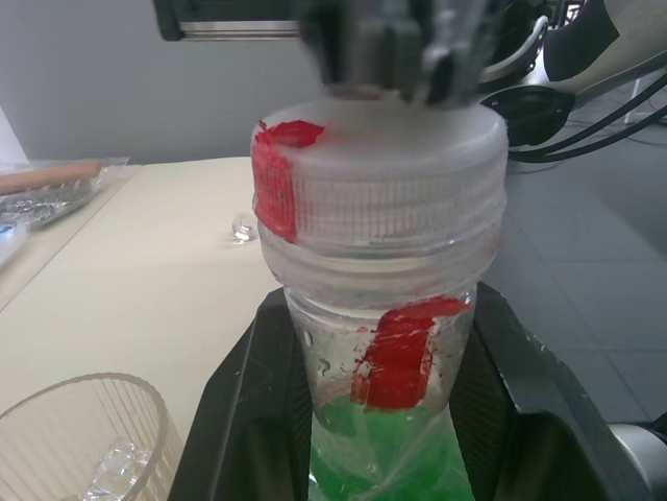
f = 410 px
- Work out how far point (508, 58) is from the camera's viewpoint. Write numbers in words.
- Twenty-six centimetres
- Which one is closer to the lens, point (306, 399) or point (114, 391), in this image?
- Point (306, 399)
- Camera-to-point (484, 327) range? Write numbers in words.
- Six centimetres
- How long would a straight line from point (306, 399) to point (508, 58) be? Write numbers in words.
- Twenty-seven centimetres
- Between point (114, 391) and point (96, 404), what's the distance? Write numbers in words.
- One centimetre
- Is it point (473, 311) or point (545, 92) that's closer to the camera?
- Point (473, 311)
